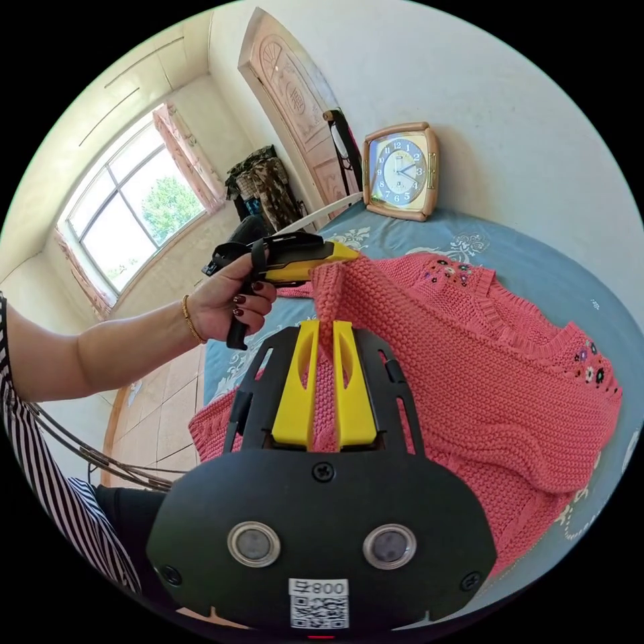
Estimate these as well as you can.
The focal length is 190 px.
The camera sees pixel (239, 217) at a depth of 227 cm.
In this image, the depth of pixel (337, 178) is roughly 114 cm.
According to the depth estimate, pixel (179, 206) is 188 cm from the camera.
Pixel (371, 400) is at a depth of 7 cm.
